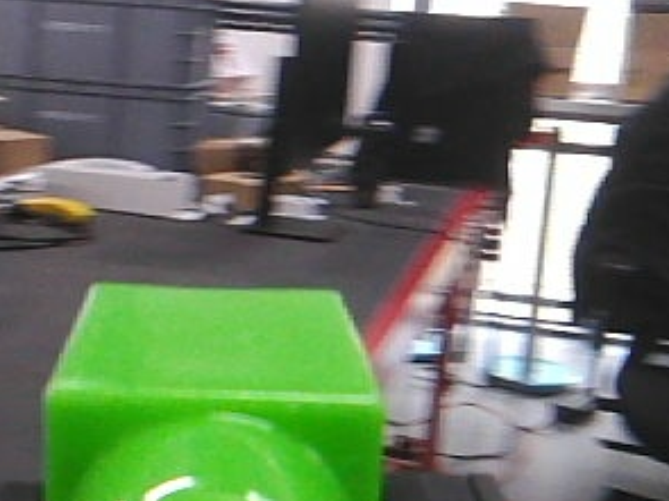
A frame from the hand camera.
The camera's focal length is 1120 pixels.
Query: Guess how far pixel (277, 397) is from the lens. Answer in cm.
Result: around 10 cm
Query: Guess how far pixel (116, 270) is from the lens. Answer in cm.
Result: around 164 cm
Query: Guess how far pixel (271, 445) is from the lens. Answer in cm.
Result: around 10 cm
